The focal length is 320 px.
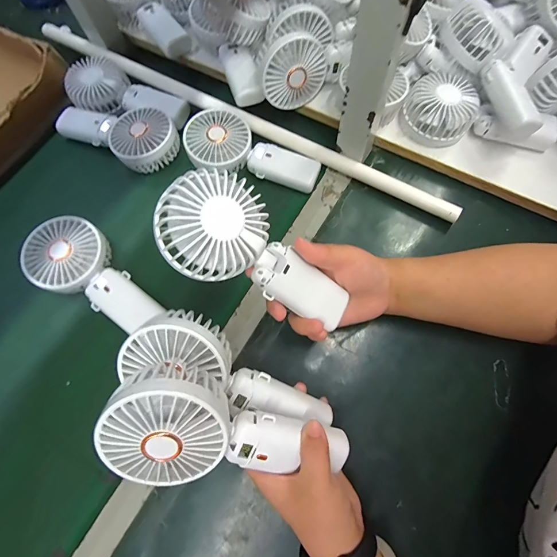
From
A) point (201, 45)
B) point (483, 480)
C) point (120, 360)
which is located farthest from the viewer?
point (201, 45)

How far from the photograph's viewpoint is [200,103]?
466 millimetres

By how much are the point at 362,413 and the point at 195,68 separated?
1.751 ft

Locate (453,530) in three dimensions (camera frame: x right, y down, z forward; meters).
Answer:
(0.161, 0.230, 0.301)

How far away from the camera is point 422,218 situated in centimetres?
40.7

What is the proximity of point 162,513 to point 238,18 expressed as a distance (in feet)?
1.79

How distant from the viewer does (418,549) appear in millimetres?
302

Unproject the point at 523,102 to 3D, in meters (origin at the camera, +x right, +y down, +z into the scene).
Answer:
(0.279, -0.200, 0.357)

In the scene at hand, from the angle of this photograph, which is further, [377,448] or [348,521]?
[377,448]

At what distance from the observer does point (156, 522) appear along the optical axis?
1.032ft

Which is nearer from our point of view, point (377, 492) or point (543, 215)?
point (377, 492)

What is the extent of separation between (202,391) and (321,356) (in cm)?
16.4

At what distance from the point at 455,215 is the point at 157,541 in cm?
46.1

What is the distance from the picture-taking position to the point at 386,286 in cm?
30.5

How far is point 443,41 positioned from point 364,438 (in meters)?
0.47

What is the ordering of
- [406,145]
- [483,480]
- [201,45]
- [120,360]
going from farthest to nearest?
1. [201,45]
2. [406,145]
3. [483,480]
4. [120,360]

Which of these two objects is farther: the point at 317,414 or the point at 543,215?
the point at 543,215

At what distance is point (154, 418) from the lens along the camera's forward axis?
22.2 centimetres

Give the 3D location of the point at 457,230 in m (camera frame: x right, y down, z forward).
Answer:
(0.228, -0.062, 0.407)

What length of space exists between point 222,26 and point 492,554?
2.073ft

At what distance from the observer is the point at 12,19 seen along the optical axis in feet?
1.93

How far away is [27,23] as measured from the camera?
587 mm

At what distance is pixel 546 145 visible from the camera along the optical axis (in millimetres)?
396
